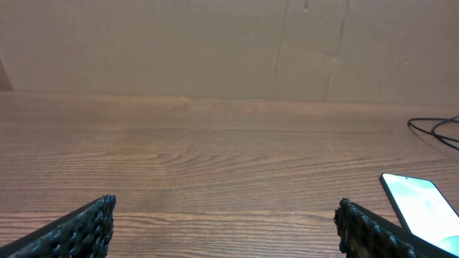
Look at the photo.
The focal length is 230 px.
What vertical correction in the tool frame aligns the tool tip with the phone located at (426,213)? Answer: Down: 16.2 centimeters.
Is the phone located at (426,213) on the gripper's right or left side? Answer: Right.
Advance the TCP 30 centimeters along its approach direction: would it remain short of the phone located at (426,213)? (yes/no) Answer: No.
